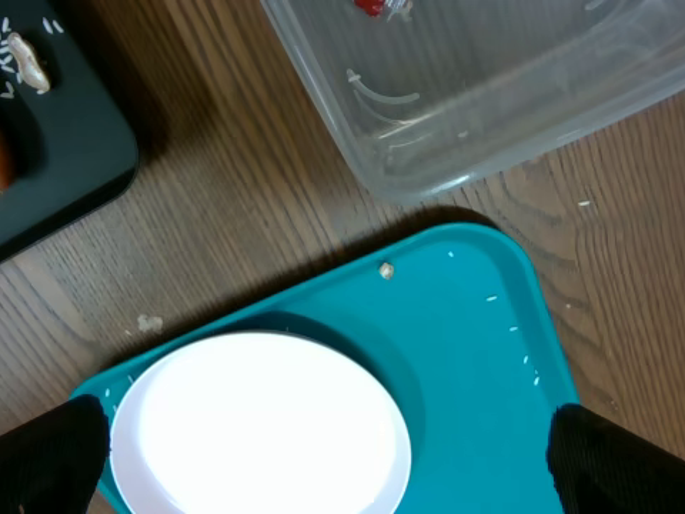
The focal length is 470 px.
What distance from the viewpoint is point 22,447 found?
0.07m

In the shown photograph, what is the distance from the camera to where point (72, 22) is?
22.3cm

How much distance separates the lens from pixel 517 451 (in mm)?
320

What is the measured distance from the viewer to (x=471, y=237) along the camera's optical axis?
262 mm

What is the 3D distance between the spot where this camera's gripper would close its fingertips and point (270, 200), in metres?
0.18

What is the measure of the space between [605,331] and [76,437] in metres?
0.30

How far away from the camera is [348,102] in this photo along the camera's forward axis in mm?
240

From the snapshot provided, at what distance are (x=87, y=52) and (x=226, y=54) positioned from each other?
0.226 ft

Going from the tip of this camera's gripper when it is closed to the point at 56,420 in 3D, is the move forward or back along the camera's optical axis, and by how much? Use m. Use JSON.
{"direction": "back", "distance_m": 0.017}

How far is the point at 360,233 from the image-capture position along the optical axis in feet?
0.87

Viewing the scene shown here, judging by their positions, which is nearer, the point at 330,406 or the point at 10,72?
the point at 10,72

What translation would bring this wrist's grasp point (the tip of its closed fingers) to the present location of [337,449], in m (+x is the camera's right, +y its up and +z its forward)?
(0.000, -0.092, 0.208)

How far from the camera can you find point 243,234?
0.26m

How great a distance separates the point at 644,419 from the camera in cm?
32.2

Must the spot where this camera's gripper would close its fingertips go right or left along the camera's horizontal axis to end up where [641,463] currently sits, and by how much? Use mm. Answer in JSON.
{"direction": "right", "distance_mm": 48}

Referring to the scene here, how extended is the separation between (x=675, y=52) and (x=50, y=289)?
365 millimetres

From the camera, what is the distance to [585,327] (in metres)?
0.30

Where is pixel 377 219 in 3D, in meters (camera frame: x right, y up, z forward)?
(0.020, 0.021, 0.264)

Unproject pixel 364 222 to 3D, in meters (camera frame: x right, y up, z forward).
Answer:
(0.012, 0.020, 0.264)

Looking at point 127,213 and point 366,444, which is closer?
point 127,213

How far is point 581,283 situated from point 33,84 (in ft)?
1.05

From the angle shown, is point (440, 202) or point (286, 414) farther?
point (286, 414)

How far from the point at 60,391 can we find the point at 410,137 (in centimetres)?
26.4

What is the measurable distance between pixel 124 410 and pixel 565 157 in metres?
0.29

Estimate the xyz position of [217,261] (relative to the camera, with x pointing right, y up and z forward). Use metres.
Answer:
(-0.072, -0.003, 0.266)
